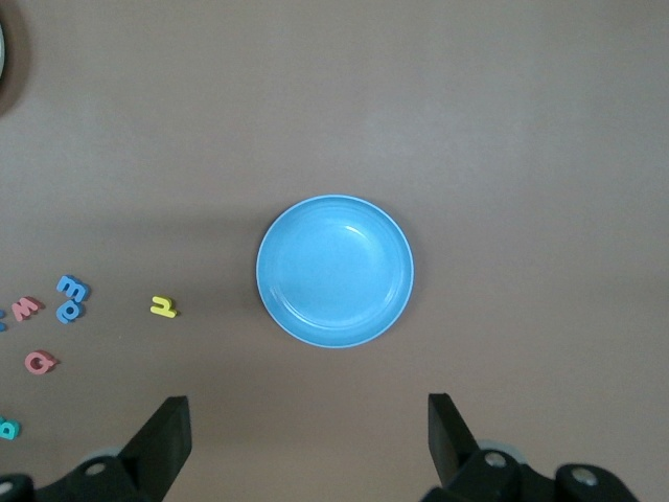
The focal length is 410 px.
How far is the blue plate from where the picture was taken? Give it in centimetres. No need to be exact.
Somewhere near 53 cm.
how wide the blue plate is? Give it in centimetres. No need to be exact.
20 cm wide.
